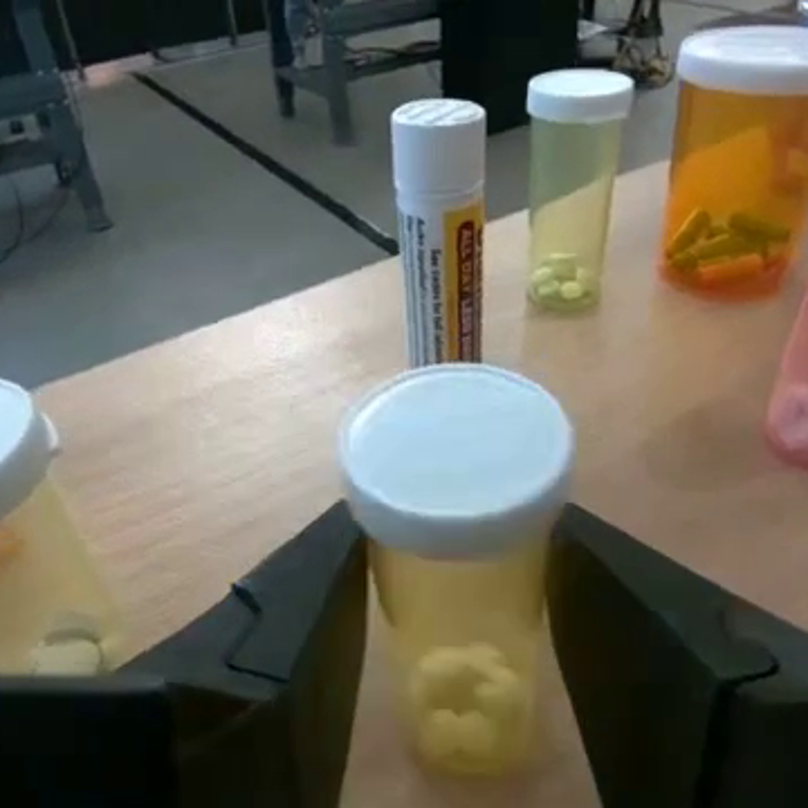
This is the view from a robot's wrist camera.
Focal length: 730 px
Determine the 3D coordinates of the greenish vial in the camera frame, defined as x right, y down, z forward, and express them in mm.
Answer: (49, -62, 198)
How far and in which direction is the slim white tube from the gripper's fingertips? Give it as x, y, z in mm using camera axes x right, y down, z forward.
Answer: (-3, -57, 39)
